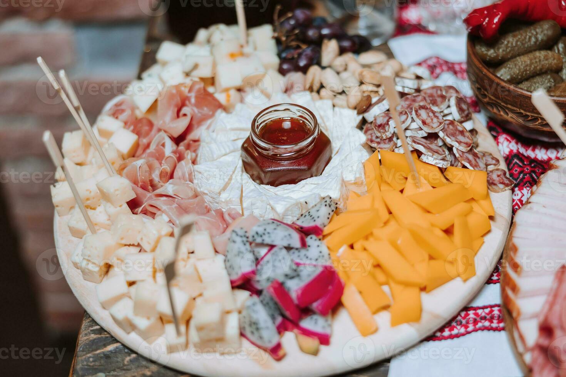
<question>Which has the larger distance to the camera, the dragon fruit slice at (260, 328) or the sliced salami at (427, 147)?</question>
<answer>sliced salami</answer>
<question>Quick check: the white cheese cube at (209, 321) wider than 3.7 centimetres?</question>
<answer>no</answer>
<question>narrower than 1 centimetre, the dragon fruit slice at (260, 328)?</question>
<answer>no</answer>
